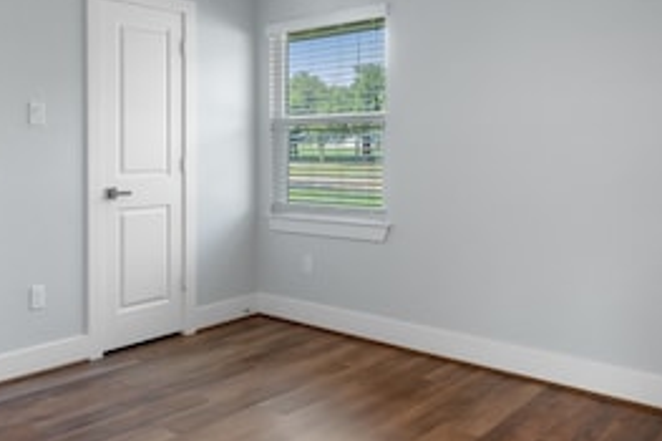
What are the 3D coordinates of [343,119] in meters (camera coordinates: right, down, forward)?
(0.06, -0.68, 4.42)

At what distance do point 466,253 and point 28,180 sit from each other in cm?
247

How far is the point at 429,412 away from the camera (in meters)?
3.25

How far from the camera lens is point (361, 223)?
4.35 m

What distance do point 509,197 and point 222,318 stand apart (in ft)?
6.88

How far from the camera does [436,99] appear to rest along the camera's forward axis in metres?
3.98

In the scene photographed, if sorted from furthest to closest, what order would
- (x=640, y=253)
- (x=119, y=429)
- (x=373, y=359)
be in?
1. (x=373, y=359)
2. (x=640, y=253)
3. (x=119, y=429)

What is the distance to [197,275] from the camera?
14.6ft

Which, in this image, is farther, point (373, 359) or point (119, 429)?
point (373, 359)

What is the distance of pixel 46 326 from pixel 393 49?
2.60 meters

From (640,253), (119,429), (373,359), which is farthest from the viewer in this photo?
(373,359)

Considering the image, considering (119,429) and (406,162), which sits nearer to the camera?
(119,429)

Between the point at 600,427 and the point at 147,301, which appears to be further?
the point at 147,301

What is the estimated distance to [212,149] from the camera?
4489 mm

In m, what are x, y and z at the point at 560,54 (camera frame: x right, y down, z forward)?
(1.16, -0.87, 3.54)

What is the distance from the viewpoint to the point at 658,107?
10.8 ft

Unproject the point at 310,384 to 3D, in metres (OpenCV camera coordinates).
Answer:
(-0.13, 0.82, 3.53)

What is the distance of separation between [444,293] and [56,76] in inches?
99.7

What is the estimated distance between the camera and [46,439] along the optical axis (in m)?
2.75

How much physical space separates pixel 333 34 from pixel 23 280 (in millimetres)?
2509

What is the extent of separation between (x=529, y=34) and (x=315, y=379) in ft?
7.06

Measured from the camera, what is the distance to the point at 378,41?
4243mm

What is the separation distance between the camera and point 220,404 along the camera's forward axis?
3.19 meters
